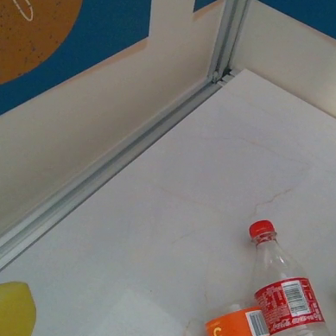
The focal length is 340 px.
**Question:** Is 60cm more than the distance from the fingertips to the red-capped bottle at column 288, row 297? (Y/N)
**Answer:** Y

